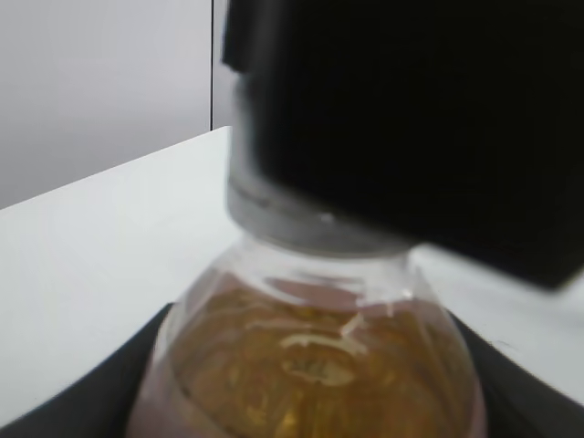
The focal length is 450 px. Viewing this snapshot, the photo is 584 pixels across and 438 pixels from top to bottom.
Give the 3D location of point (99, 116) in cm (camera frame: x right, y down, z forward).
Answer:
(-27.5, -12.5, 64.7)

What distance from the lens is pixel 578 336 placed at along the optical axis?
1.159ft

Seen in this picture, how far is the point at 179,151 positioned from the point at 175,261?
0.284 metres

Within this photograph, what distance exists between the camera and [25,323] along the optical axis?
0.309 m

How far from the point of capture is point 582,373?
1.043 feet

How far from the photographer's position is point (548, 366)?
0.322 m

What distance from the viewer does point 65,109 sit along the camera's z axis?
600mm

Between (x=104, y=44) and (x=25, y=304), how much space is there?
0.413m

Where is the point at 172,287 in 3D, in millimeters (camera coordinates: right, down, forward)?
(-96, 67, 359)

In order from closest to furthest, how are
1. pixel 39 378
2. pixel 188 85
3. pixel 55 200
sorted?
pixel 39 378
pixel 55 200
pixel 188 85

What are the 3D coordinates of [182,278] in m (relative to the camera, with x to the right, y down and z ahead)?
(-0.091, 0.062, 0.371)

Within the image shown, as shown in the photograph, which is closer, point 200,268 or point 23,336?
point 23,336

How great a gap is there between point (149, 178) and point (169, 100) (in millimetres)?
248

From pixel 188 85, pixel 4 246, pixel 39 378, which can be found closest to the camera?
pixel 39 378

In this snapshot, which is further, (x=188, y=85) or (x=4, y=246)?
(x=188, y=85)

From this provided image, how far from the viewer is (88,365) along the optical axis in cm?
28.3

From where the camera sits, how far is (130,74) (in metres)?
0.665

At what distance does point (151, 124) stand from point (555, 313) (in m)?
0.610

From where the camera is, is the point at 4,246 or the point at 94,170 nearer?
the point at 4,246

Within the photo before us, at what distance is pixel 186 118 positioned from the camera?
79.1 cm

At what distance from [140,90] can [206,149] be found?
0.143 m

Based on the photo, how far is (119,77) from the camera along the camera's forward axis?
652 millimetres

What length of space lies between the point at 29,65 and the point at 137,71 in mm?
159
